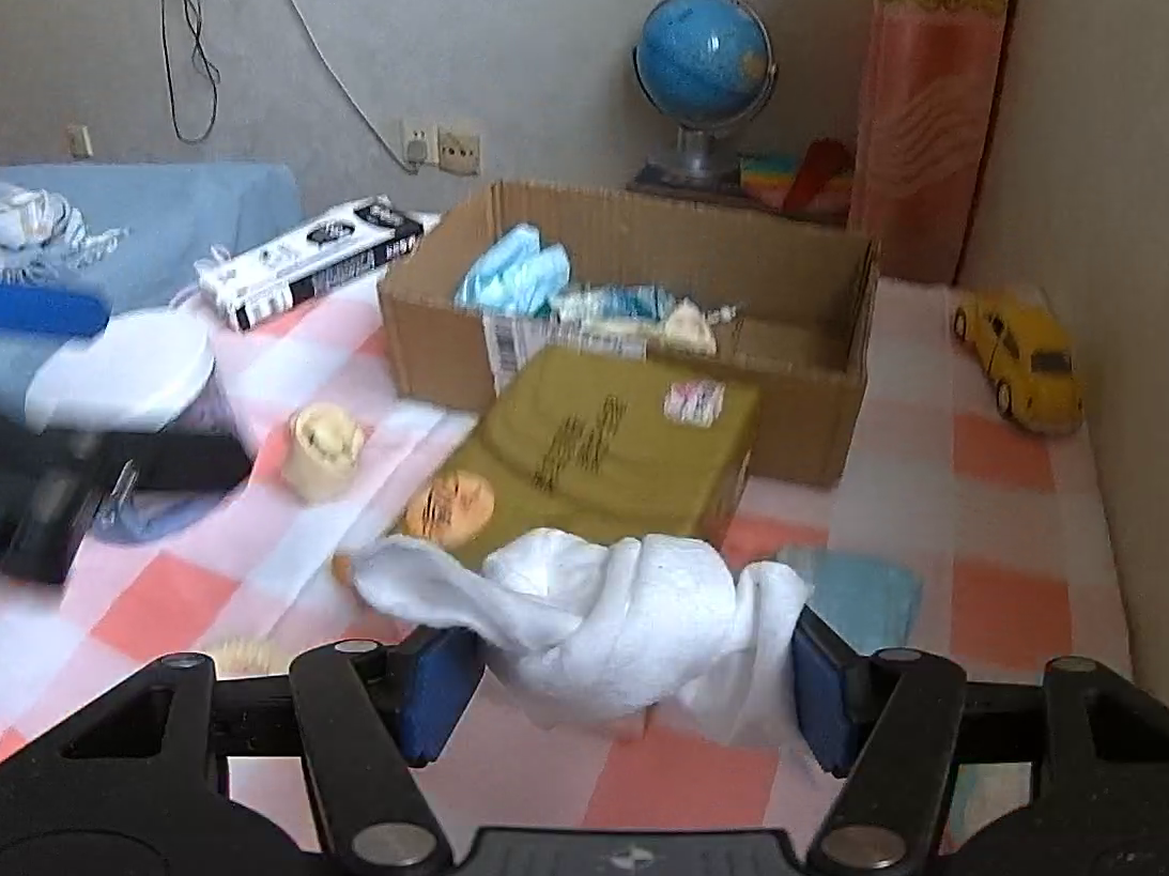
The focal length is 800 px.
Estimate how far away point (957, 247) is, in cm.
88.7
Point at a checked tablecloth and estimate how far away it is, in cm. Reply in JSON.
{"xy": [1012, 615], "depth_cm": 29.6}
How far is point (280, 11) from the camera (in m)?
1.322
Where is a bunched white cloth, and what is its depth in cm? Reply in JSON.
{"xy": [627, 615], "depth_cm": 11.9}
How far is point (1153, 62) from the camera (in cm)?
33.9
